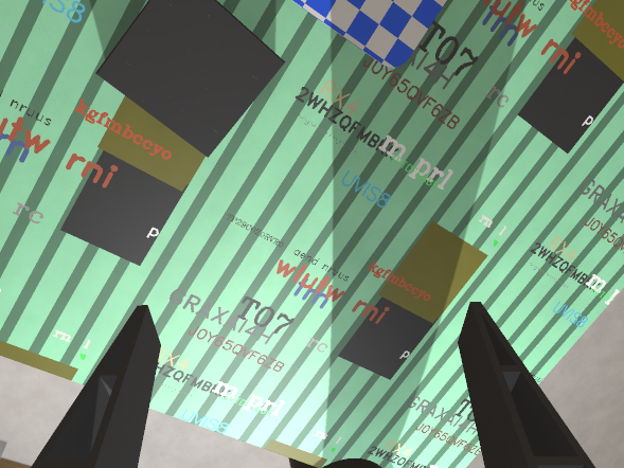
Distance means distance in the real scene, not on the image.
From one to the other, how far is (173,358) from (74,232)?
0.408 feet

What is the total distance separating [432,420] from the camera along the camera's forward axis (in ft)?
1.631

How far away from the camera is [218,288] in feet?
1.306

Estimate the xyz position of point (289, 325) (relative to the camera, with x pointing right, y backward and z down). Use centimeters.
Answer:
(-1.8, -42.4, 7.3)

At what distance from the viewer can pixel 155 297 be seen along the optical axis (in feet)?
1.280

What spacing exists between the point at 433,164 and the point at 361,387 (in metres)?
0.203

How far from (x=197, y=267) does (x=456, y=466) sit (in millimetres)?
336

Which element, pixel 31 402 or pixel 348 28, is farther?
pixel 31 402

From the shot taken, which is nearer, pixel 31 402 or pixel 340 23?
pixel 340 23

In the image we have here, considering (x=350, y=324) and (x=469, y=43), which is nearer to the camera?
(x=469, y=43)

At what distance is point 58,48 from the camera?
1.028 feet

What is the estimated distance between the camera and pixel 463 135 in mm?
389

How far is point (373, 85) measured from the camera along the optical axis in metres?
0.361

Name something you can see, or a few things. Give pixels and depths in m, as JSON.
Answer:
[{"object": "box", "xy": [190, 64], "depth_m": 0.293}]

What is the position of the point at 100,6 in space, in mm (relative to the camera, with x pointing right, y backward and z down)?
(-124, -309, -133)

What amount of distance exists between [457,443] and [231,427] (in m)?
0.221

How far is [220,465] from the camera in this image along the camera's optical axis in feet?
4.458

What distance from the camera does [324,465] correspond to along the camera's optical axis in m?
0.492
